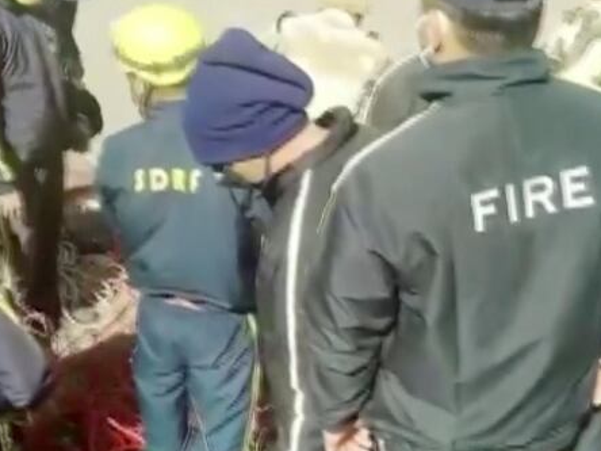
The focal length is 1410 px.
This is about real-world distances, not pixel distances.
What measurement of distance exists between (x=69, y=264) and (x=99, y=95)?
1750 mm

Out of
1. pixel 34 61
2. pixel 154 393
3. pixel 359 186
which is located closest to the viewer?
pixel 359 186

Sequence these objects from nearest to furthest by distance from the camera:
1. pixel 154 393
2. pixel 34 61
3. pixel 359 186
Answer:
pixel 359 186 < pixel 154 393 < pixel 34 61

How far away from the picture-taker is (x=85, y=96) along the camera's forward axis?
5.20 meters

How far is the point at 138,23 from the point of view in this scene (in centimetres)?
367

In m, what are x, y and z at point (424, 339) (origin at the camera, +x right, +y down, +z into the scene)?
(0.23, 0.21, 2.64)

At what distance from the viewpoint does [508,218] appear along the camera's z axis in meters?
2.56

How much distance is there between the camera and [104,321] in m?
5.12

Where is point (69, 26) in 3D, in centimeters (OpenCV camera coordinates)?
(-85, -74, 522)

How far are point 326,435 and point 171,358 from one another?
3.25ft

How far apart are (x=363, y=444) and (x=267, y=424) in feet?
3.06

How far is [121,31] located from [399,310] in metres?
1.37

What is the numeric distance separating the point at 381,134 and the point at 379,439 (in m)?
0.60

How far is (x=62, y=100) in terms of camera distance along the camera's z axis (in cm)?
484

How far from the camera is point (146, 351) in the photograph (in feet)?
12.1

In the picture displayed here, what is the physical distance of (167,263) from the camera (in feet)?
11.7

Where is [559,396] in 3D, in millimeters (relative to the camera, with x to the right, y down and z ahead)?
(505, 332, 2752)

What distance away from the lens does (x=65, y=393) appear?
13.7ft

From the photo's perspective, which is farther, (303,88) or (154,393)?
(154,393)

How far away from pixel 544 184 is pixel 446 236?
0.22m

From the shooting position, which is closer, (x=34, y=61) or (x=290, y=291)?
(x=290, y=291)

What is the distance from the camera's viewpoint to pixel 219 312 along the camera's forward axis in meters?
3.62
